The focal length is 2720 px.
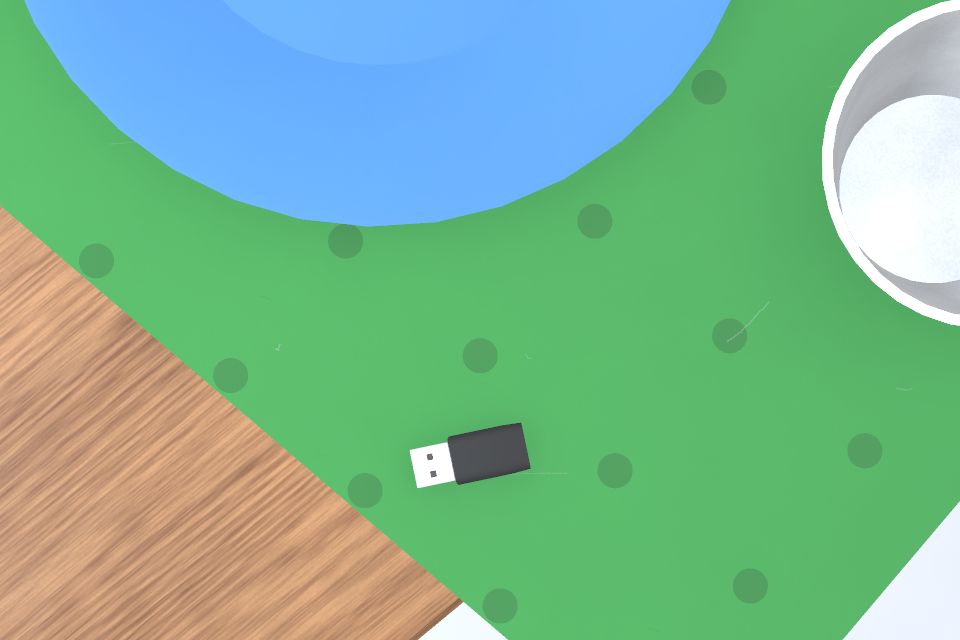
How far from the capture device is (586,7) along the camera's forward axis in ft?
2.726

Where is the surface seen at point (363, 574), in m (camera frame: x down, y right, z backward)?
(0.078, -0.036, -0.834)

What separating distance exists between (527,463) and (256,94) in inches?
5.49

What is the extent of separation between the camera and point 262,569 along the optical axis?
83.4cm

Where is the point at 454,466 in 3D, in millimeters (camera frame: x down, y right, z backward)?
(45, -8, -828)

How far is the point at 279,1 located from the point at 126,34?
0.048m

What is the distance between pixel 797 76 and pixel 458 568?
0.184 meters

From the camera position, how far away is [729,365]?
0.836 m

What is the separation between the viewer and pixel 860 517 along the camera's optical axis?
0.834 m

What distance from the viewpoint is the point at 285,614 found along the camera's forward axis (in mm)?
834

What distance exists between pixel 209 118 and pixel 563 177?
0.358ft

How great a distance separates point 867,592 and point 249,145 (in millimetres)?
233

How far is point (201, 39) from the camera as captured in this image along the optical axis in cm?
83.1

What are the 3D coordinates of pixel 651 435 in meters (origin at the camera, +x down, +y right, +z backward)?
(0.035, 0.053, -0.835)

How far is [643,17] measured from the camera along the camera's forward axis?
32.57 inches

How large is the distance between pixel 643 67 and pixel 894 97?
77 mm

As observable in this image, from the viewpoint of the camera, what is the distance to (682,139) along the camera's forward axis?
0.838 m

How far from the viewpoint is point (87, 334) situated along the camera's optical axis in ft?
2.744
